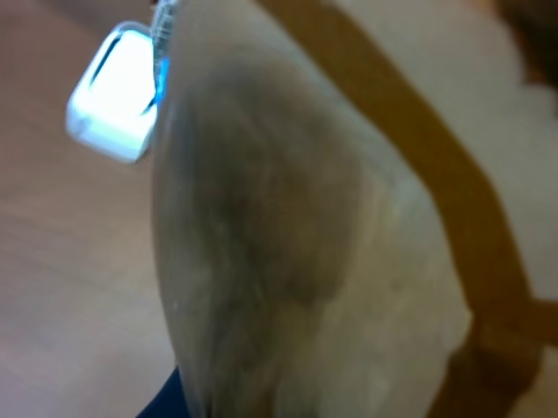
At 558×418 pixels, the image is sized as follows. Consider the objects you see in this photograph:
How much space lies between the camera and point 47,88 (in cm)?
46.7

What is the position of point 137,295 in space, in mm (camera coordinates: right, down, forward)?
(-154, 94, 410)

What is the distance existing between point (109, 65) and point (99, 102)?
46mm

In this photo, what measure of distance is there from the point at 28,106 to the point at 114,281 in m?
0.24

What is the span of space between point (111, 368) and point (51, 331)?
0.223 feet

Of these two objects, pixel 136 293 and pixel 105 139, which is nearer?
pixel 136 293

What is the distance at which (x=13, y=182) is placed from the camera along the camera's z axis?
1.341ft

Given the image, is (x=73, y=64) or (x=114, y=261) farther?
(x=73, y=64)

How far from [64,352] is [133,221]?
15.2 cm

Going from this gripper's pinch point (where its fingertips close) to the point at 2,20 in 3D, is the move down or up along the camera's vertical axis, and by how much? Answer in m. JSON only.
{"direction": "up", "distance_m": 0.279}

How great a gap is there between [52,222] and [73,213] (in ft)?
0.07

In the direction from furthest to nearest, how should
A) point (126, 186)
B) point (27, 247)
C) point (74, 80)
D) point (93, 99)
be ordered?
1. point (74, 80)
2. point (126, 186)
3. point (93, 99)
4. point (27, 247)

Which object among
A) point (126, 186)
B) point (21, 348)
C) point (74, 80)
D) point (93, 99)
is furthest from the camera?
point (74, 80)

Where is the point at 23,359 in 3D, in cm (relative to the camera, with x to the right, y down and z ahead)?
(-23.8, 14.1, 35.0)

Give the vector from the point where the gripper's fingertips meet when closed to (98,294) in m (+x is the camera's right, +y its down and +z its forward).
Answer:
(-0.191, 0.056, 0.302)

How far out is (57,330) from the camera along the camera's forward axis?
369 millimetres

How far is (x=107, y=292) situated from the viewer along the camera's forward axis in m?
0.40

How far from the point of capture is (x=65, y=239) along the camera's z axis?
0.41m

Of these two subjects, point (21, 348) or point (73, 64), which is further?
point (73, 64)

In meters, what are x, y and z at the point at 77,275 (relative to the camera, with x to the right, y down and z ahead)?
(-0.212, 0.070, 0.396)

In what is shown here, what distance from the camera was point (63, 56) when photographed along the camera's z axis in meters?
0.49

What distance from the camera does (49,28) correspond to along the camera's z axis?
50.4 centimetres

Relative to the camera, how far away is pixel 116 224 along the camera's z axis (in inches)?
17.05

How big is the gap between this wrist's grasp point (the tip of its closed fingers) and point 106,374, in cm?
34.8

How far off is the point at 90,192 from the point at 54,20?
0.27 meters

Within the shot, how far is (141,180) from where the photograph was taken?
18.31 inches
